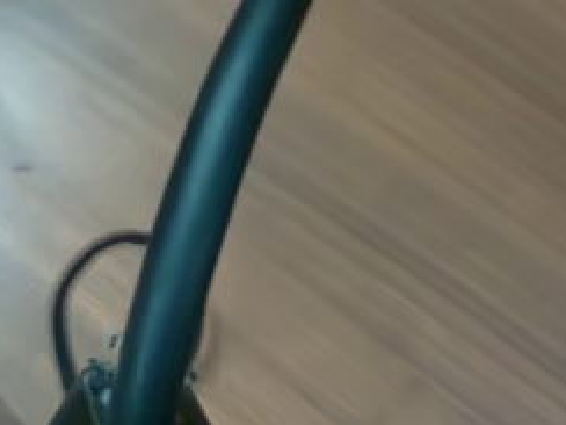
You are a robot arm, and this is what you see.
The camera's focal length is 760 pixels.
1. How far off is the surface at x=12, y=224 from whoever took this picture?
16.6 inches
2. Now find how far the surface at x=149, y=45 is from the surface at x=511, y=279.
10.2 inches
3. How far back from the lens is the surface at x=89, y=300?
16.7 inches
